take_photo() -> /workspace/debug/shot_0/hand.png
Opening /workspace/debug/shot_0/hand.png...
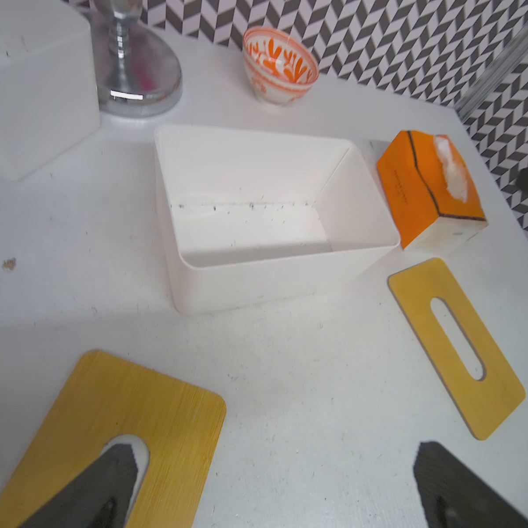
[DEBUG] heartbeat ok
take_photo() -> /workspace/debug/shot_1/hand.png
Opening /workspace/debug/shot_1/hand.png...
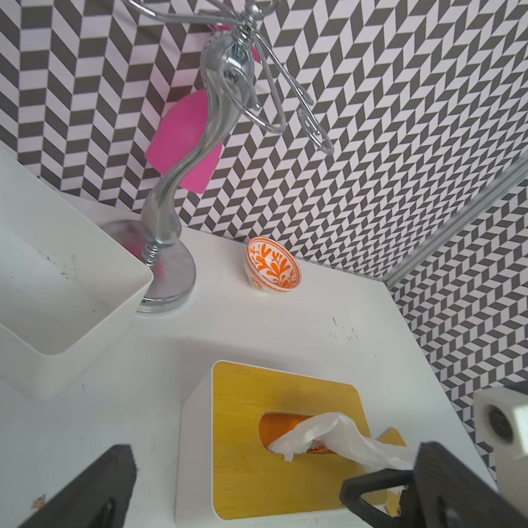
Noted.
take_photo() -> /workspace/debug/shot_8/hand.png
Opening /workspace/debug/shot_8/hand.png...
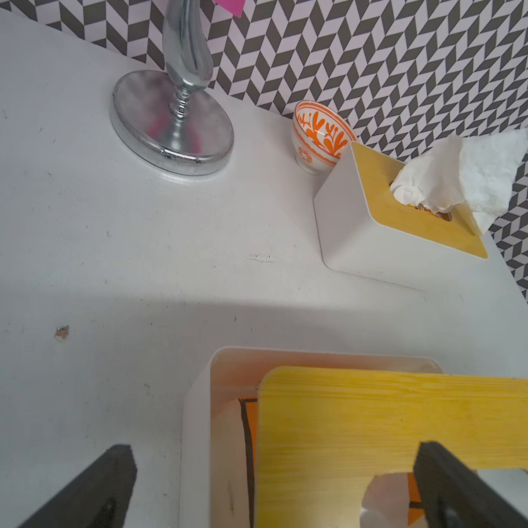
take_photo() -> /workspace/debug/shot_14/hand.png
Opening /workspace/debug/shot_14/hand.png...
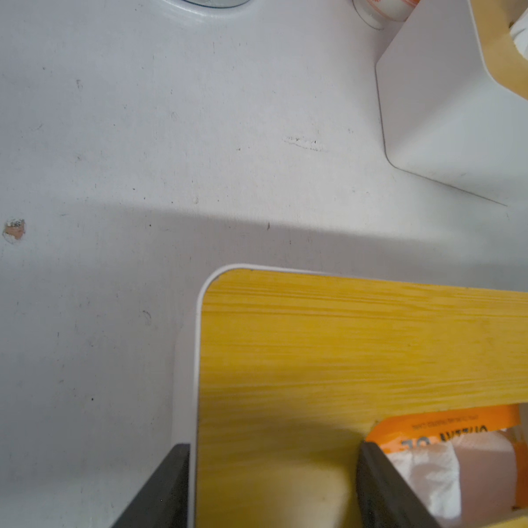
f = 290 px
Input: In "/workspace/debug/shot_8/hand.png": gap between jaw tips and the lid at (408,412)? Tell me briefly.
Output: About 10.3 cm straight-line.
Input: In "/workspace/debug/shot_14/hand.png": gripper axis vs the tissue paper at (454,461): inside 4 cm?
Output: No.
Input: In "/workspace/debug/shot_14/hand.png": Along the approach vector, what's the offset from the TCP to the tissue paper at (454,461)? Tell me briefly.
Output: The tissue paper at (454,461): 1.2 cm.
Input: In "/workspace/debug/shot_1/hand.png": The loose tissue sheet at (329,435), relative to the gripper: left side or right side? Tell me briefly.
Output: Right, no doubt.
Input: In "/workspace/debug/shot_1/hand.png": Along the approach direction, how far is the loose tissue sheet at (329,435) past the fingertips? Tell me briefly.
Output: About 12.5 cm, forward only.
